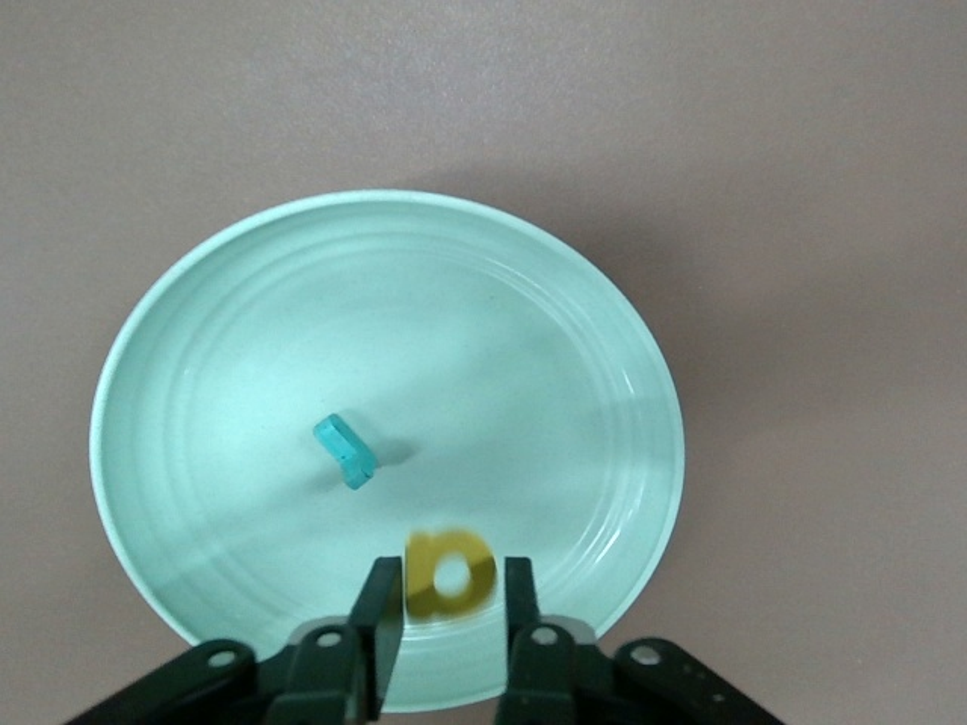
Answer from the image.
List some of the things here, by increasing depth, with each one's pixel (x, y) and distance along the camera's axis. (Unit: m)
1. blue plastic piece: [358, 464], 0.204 m
2. light green plate: [319, 384], 0.204 m

